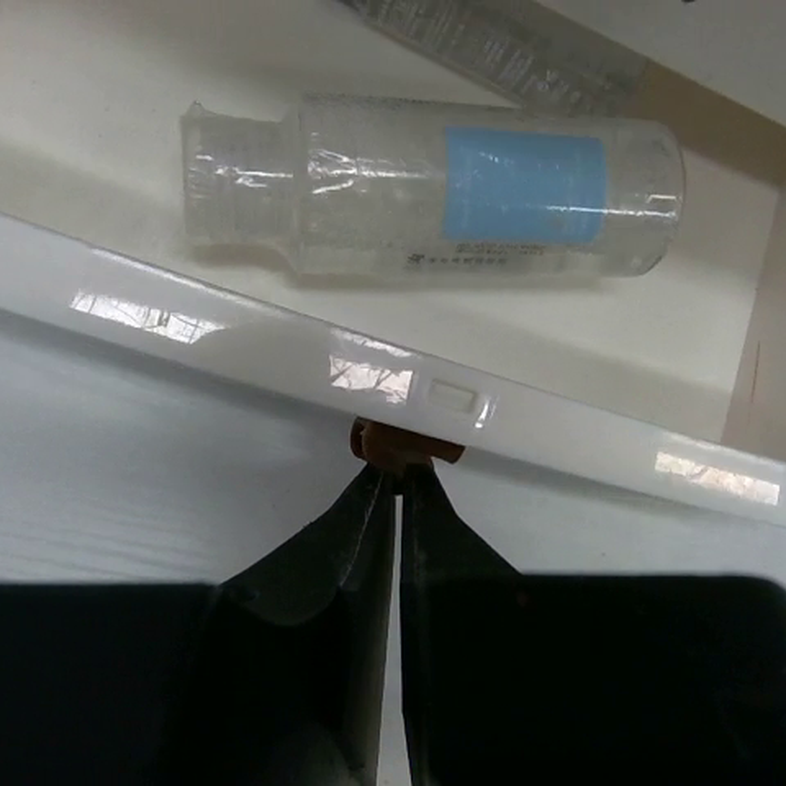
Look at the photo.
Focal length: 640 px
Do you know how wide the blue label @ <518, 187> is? 0.025 m
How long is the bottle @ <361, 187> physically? 0.120 m
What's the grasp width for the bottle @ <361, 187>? 0.039 m
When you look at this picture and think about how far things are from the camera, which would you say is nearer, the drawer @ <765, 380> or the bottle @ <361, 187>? the bottle
